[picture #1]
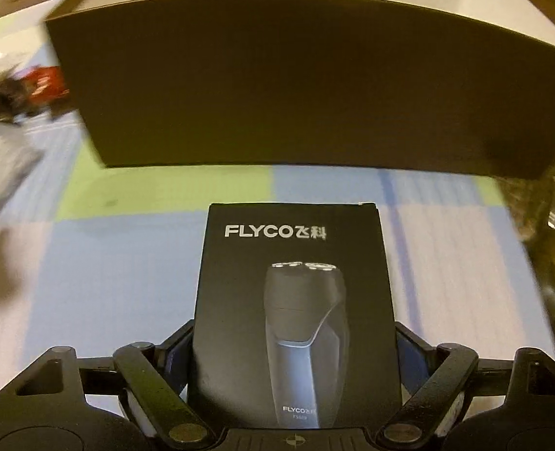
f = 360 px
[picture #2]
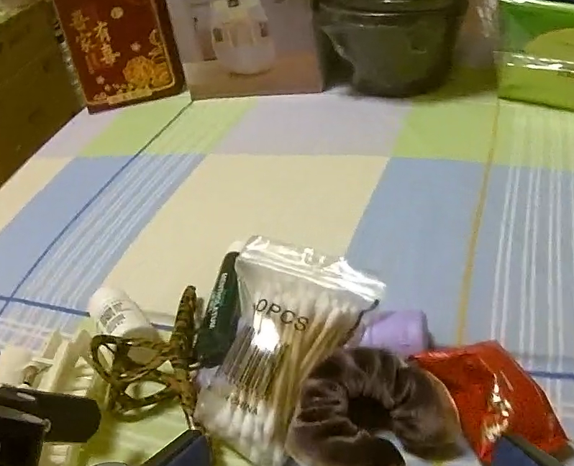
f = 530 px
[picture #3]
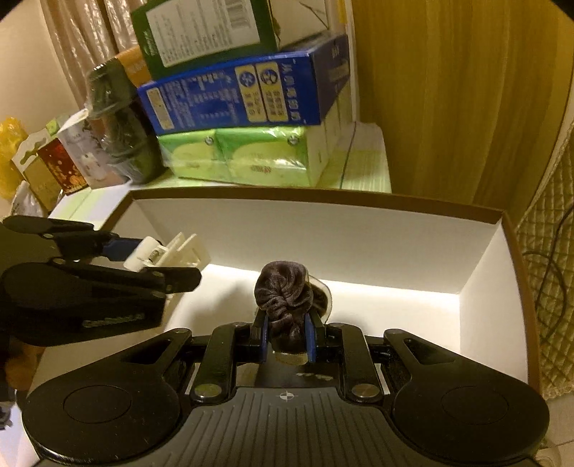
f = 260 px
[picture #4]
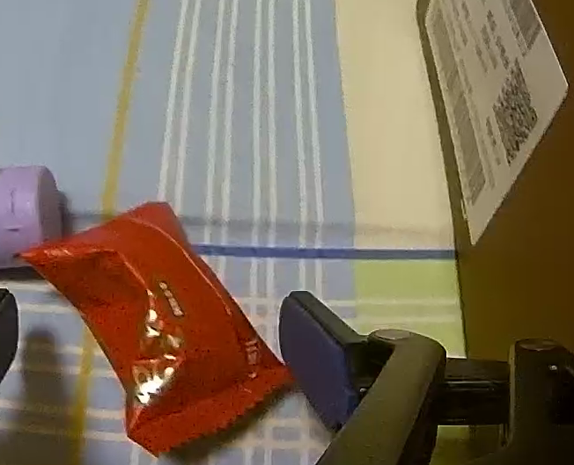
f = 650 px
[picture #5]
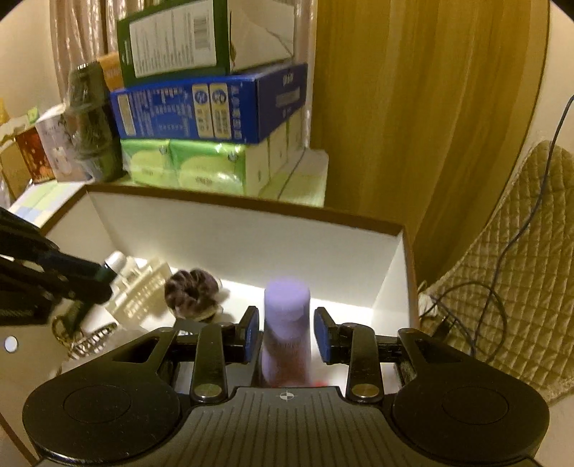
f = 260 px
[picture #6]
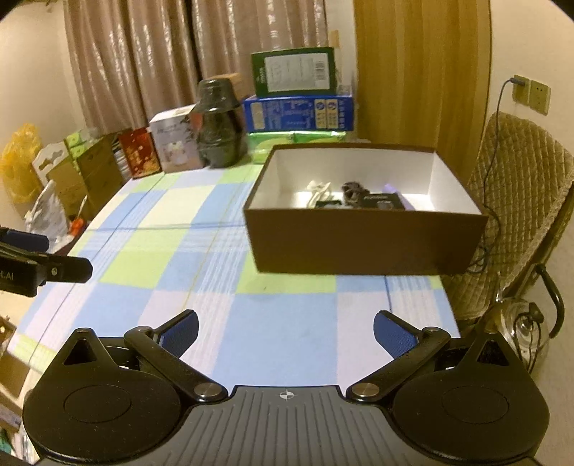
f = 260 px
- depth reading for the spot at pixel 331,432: 4.4 centimetres.
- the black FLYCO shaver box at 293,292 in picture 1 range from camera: 11.7 centimetres.
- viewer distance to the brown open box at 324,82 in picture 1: 17.4 centimetres.
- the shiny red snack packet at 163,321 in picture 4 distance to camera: 14.2 centimetres.
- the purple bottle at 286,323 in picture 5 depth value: 12.5 centimetres.
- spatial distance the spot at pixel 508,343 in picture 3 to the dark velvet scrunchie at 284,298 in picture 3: 13.7 centimetres.
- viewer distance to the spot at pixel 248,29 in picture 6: 113.8 centimetres.
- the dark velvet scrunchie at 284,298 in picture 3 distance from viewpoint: 12.2 centimetres.
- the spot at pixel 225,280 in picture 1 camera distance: 12.3 centimetres.
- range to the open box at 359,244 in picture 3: 20.6 centimetres.
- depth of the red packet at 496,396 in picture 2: 17.6 centimetres.
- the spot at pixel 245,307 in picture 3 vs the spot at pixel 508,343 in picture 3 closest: The spot at pixel 508,343 in picture 3.
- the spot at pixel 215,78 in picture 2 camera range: 48.1 centimetres.
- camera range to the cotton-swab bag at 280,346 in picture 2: 20.9 centimetres.
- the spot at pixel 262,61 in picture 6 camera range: 51.2 centimetres.
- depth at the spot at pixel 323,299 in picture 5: 26.3 centimetres.
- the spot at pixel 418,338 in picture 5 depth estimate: 7.9 centimetres.
